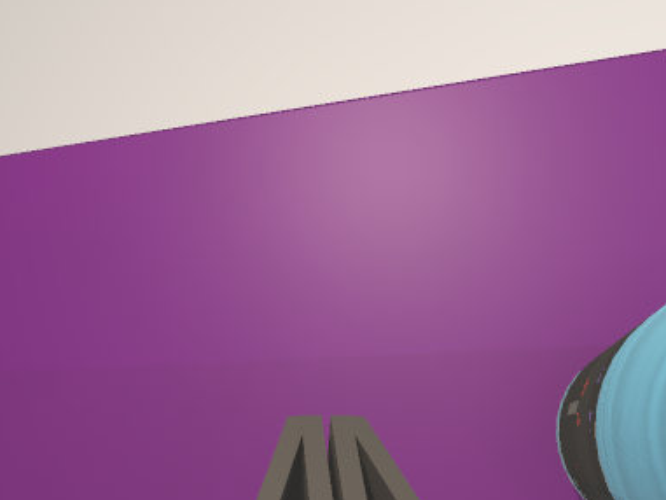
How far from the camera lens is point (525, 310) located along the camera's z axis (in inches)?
12.39

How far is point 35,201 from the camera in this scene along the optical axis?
36.8cm

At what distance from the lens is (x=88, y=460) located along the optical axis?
1.096ft

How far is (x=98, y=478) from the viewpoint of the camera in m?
0.331

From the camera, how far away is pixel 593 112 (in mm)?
327
